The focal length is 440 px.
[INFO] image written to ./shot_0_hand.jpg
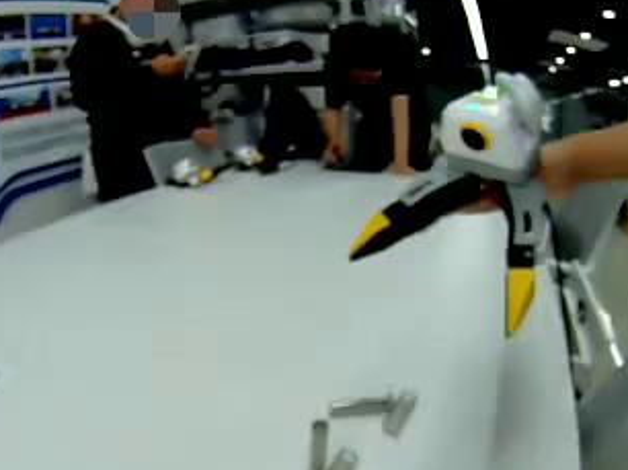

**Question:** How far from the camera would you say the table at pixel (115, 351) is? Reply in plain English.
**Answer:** The depth of the table at pixel (115, 351) is 438 mm.

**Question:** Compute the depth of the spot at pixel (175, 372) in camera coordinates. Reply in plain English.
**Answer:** The depth of the spot at pixel (175, 372) is 406 mm.

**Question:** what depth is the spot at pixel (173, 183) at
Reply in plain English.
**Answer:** The spot at pixel (173, 183) is at a depth of 1418 mm.

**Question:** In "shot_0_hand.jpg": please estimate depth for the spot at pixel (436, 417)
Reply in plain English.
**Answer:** Seen from the camera, the spot at pixel (436, 417) lies at a depth of 356 mm.

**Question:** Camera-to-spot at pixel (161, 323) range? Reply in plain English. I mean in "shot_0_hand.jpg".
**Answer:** The spot at pixel (161, 323) lies at roughly 506 mm from the camera.

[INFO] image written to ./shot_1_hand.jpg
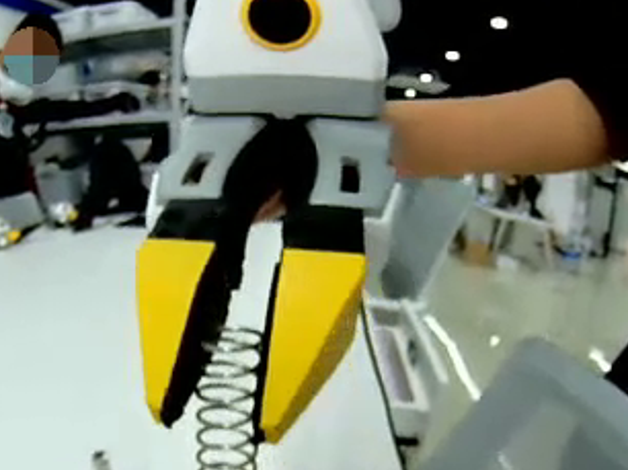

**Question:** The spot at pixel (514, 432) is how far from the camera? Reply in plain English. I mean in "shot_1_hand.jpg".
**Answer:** Measured from the camera, the spot at pixel (514, 432) is 266 mm away.

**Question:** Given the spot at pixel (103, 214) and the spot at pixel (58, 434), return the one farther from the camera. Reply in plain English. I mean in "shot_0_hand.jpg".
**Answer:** Of the spot at pixel (103, 214) and the spot at pixel (58, 434), the one sitting further away is the spot at pixel (103, 214).

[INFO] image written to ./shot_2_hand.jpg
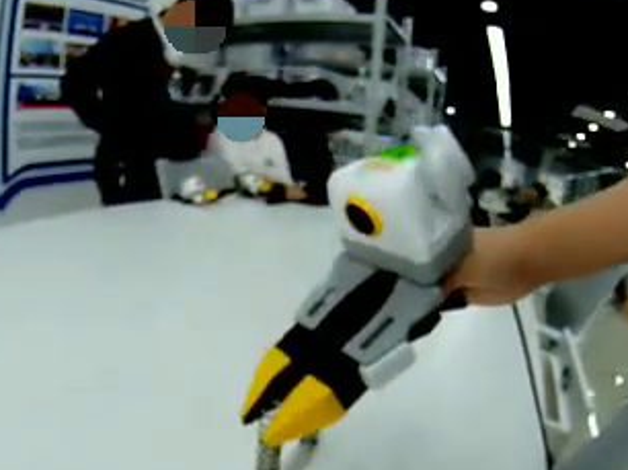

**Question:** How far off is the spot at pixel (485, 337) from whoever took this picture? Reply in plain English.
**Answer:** From where the picture was taken, the spot at pixel (485, 337) is about 641 mm away.

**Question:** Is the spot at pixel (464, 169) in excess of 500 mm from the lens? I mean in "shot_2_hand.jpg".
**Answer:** No.

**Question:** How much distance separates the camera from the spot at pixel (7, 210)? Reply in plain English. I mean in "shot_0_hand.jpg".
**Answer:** The distance from the camera to the spot at pixel (7, 210) is 1918 mm.

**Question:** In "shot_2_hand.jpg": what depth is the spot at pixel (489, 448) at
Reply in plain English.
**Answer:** The distance between the lens and the spot at pixel (489, 448) is 361 mm.

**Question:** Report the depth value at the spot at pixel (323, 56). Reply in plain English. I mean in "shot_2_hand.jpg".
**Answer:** The range from the camera to the spot at pixel (323, 56) is 3502 mm.

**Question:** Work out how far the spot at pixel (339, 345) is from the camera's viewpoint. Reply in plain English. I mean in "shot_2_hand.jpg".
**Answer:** The spot at pixel (339, 345) has a depth from the camera of 271 mm.

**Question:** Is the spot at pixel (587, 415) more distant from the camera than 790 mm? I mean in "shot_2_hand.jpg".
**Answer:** No.

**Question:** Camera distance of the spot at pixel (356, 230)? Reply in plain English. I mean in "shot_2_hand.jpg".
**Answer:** From where the picture was taken, the spot at pixel (356, 230) is about 257 mm away.

